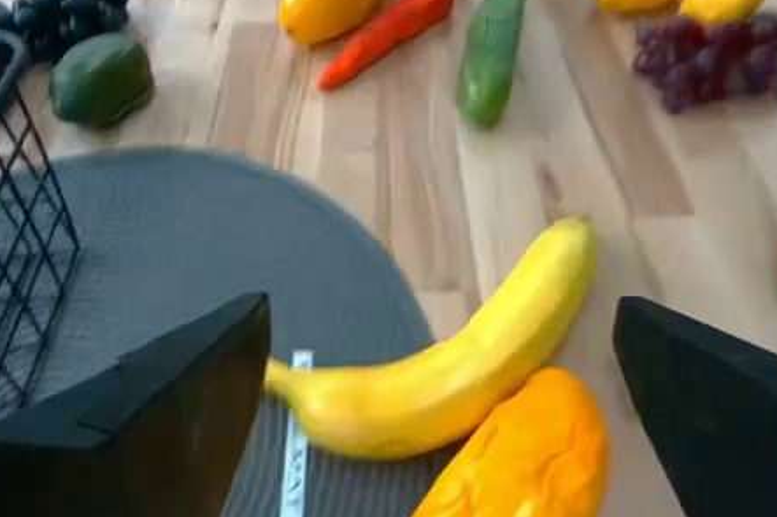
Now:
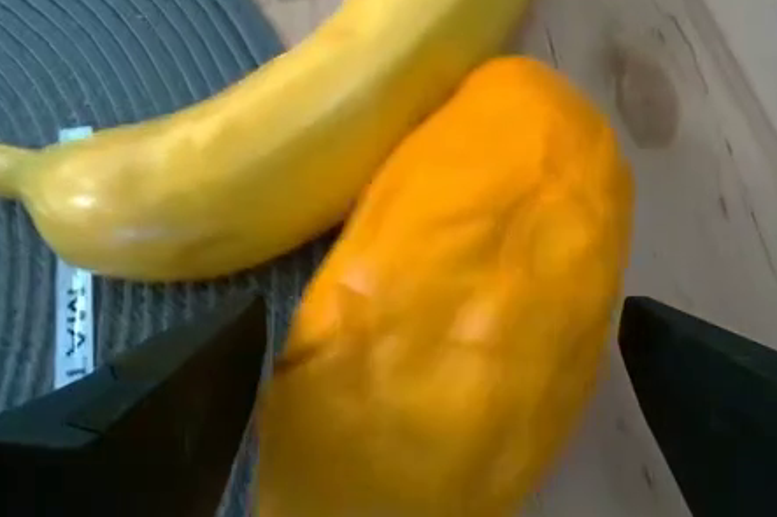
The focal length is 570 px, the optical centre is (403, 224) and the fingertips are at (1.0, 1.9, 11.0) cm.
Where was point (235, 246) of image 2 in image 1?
[403, 445]
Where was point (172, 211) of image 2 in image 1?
[380, 423]
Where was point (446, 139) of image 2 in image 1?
[519, 412]
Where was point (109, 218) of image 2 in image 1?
[346, 421]
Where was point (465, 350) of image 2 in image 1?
out of view
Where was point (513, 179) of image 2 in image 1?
[553, 441]
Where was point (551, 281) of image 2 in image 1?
[564, 498]
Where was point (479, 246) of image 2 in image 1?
[533, 472]
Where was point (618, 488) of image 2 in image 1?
out of view
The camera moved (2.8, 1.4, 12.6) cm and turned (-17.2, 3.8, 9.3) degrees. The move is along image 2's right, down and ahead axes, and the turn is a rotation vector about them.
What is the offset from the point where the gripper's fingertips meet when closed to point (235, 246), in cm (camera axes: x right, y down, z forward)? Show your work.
In image 1: (403, 445)
Lens distortion: small
Corrected for the turn = (403, 445) rotated by (17.2, -3.8, -9.3) degrees = (386, 265)
Disparity in x = 386 - 235 = 151 px
Pixels from centre = 386 - 403 = -17 px
Depth = (focal length * move right - pixels from centre * move ahead) / disparity = (570 * 2.8 - (-17) * 12.6) / 151 = (1596 - (-214.2)) / 151 = 1810.2 / 151 = 12.0 cm
Right of the camera = (x - centre x) * depth / focal length = (235 - 403) * 12.0 / 570 = -3.5 cm
Down from the camera = (y - centre y) * depth / focal length = (246 - 224) * 12.0 / 570 = 0.5 cm
Offset = (right, down, depth) - fingertips = (-3.5, 0.5, 12.0) - (1.0, 1.9, 11.0) = (-4.5, -1.4, 1.0) cm
Between the fingers? maybe
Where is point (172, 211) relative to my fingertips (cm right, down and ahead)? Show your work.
In image 1: (380, 423)
Lens distortion: small
Corrected for the turn = (380, 423) rotated by (17.2, -3.8, -9.3) degrees = (362, 249)
Disparity in x = 362 - 172 = 190 px
Pixels from centre = 362 - 403 = -41 px
Depth = (focal length * move right - pixels from centre * move ahead) / disparity = (570 * 2.8 - (-41) * 12.6) / 190 = (1596 - (-516.6)) / 190 = 2112.6 / 190 = 11.1 cm
Right of the camera = (x - centre x) * depth / focal length = (172 - 403) * 11.1 / 570 = -4.5 cm
Down from the camera = (y - centre y) * depth / focal length = (211 - 224) * 11.1 / 570 = -0.3 cm
Offset = (right, down, depth) - fingertips = (-4.5, -0.3, 11.1) - (1.0, 1.9, 11.0) = (-5.5, -2.2, 0.1) cm
Between the fingers? no
